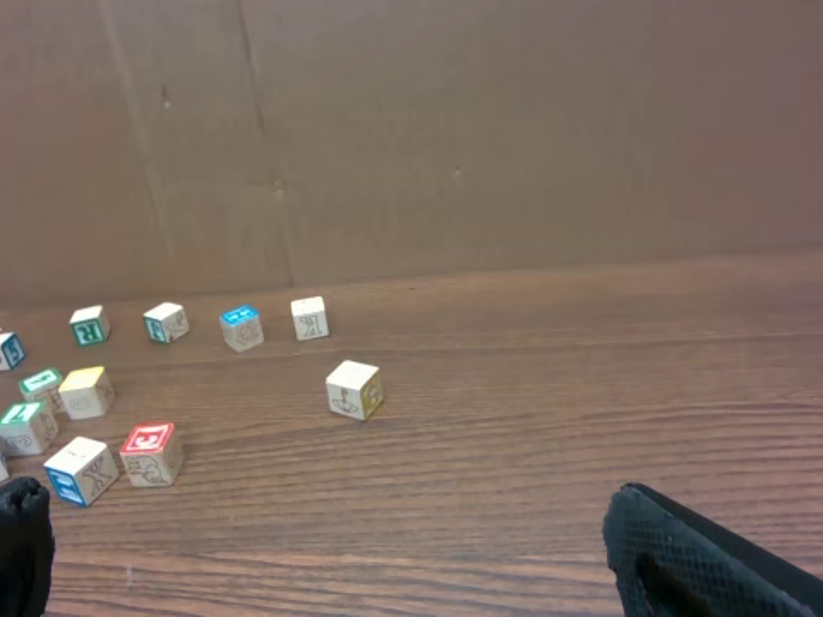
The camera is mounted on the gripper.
To keep away from the green-bordered white cube at (24, 429), should the gripper head left or head right?
Right.
Picture the camera frozen in place: which way must the letter cube at (81, 468) move to reach the horizontal centre of the image?
Right.
